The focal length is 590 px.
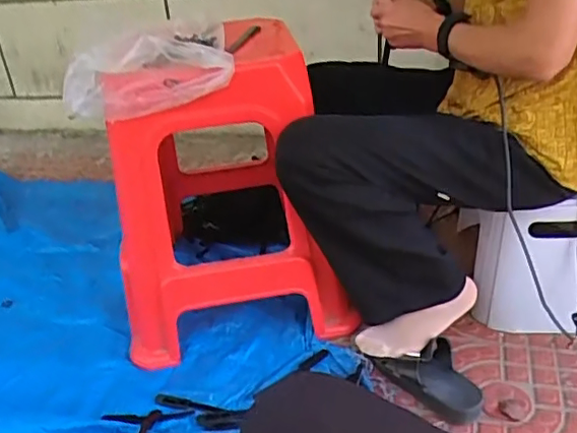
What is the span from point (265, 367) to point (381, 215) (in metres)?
0.350

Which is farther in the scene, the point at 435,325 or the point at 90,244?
the point at 90,244

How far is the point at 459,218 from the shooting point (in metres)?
1.304

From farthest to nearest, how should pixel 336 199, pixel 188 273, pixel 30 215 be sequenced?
pixel 30 215 → pixel 188 273 → pixel 336 199

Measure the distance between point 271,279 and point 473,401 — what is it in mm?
369

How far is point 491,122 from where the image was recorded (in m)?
0.860

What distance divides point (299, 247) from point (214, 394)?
0.912ft

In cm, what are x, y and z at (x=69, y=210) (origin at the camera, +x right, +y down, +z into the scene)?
(-58.7, -1.5, 158.4)

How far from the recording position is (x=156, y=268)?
0.976 m

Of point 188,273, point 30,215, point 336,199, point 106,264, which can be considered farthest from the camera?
point 30,215

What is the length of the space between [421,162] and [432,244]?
0.462ft

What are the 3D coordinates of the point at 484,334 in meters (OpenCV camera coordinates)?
(0.343, 0.208, 1.036)

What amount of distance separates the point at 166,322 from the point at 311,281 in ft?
0.858

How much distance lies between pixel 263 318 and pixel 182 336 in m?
0.153

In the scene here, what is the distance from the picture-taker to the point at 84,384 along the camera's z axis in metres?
1.024

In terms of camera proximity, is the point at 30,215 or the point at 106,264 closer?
the point at 106,264

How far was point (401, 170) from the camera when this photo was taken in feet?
2.802

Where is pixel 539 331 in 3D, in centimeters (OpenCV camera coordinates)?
(44.2, 20.3, 103.8)

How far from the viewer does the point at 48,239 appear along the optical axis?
4.820 ft

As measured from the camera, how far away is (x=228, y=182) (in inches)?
53.93

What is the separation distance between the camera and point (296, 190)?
855mm

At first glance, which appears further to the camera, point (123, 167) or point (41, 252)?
point (41, 252)

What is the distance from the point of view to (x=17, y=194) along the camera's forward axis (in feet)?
5.519
